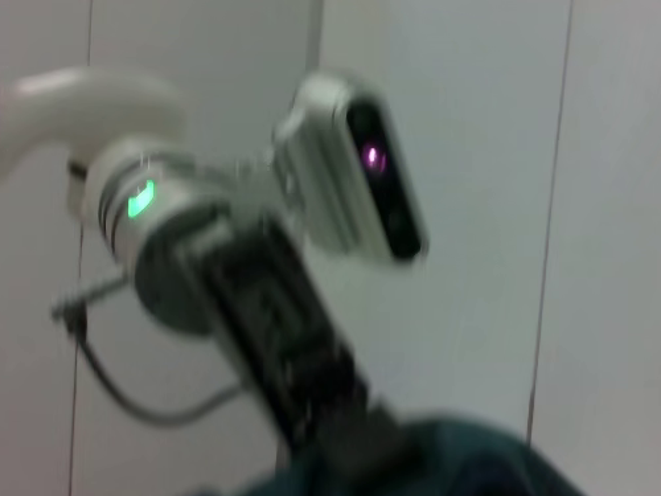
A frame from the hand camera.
- whats closer to the camera the point at <194, 27> or the point at <550, 95>
(A) the point at <194, 27>
(B) the point at <550, 95>
- B
- Which one's further back, the point at <29, 437> or the point at <596, 417>?
(A) the point at <596, 417>
(B) the point at <29, 437>
- B
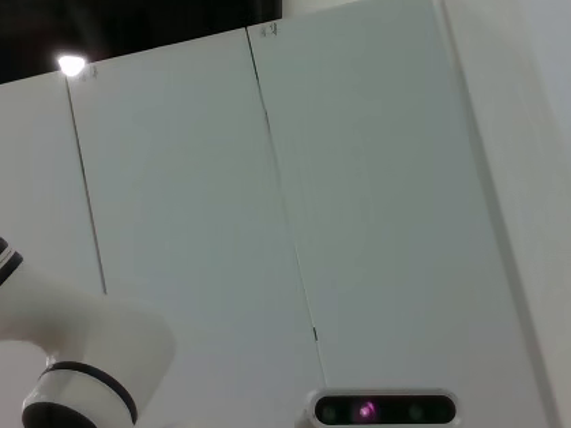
- whats closer to the camera the point at <275, 138> or the point at <500, 62>
(A) the point at <275, 138>
(B) the point at <500, 62>
- B
